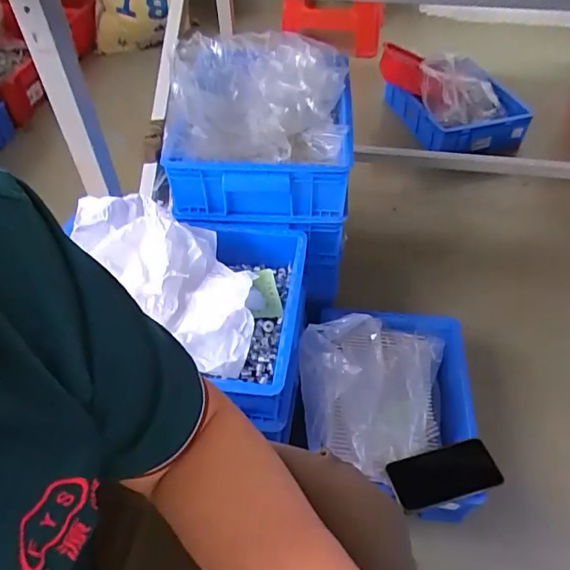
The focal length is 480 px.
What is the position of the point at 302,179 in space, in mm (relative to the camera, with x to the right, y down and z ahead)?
(28, -164, 746)

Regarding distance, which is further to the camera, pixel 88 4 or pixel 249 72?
pixel 88 4

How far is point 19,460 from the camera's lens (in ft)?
0.717

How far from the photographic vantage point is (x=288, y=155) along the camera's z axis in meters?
0.774

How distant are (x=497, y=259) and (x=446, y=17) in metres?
1.042

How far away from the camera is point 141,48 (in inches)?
61.05

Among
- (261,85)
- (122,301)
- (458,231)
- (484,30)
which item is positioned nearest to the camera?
(122,301)

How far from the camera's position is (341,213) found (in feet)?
2.603

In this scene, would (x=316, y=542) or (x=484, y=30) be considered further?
(x=484, y=30)

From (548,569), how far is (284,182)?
2.615 feet

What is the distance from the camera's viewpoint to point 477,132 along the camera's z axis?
1.407 m

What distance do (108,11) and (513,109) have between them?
1.288 meters

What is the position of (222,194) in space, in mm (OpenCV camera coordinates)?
(-98, -143, 762)

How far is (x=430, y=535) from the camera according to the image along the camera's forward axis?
0.891m

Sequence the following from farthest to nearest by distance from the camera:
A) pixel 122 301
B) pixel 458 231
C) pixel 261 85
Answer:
pixel 458 231, pixel 261 85, pixel 122 301

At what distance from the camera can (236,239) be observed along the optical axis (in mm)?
798

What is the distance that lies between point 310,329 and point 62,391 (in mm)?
515

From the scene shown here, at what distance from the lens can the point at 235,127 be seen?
81.2 cm

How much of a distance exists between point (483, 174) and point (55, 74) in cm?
98.1

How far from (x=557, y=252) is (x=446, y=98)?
58.4 centimetres

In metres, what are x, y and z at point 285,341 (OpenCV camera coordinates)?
(0.001, 0.078, 0.666)

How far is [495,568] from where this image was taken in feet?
2.803
